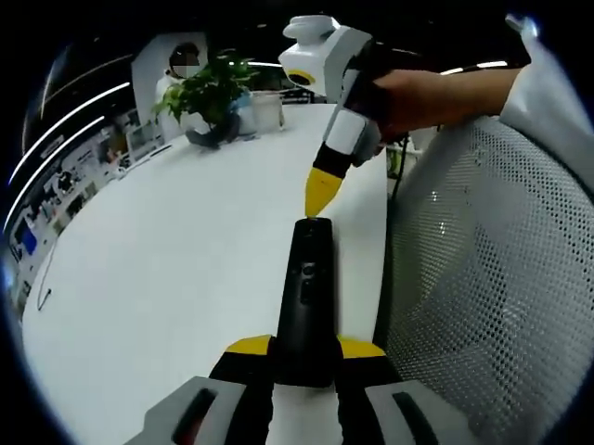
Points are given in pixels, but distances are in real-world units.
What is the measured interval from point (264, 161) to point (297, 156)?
0.224 feet

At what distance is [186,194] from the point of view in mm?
302

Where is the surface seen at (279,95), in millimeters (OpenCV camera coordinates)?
(-84, -434, 483)

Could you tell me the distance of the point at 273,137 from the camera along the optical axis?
500 mm

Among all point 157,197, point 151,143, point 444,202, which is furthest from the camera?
point 151,143

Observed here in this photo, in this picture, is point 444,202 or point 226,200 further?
point 226,200

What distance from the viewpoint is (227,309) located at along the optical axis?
5.86 inches

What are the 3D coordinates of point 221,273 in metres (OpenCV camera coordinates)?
(-0.083, 0.035, 0.176)

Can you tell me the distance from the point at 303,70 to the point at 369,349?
0.216 m

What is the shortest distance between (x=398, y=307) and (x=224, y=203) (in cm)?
25.4

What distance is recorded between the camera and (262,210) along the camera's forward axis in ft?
0.799

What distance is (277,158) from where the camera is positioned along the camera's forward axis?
0.373 metres

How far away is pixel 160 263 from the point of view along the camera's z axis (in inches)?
7.34

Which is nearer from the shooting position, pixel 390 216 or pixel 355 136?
pixel 355 136

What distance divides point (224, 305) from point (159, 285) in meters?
0.091

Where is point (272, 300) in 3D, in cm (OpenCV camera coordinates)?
(-2.9, 5.2, 15.4)

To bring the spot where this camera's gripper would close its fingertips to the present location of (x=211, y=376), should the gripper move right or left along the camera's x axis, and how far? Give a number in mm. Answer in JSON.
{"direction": "left", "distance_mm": 37}

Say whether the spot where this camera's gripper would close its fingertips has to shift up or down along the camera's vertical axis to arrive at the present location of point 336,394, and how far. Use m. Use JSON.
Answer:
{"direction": "down", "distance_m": 0.052}

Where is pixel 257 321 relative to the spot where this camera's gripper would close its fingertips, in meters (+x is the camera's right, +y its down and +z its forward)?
(-0.036, 0.015, 0.017)

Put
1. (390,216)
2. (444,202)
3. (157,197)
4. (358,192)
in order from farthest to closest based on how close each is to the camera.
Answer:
(157,197) → (358,192) → (390,216) → (444,202)

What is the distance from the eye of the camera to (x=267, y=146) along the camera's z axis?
442 mm

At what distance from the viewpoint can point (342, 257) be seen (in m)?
0.183

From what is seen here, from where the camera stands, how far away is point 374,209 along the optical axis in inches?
9.14

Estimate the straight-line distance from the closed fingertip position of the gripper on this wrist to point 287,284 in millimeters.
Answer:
24

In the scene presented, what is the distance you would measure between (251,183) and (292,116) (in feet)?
2.144

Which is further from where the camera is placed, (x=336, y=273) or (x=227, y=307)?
(x=336, y=273)

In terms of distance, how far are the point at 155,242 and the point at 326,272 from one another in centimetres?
23.8
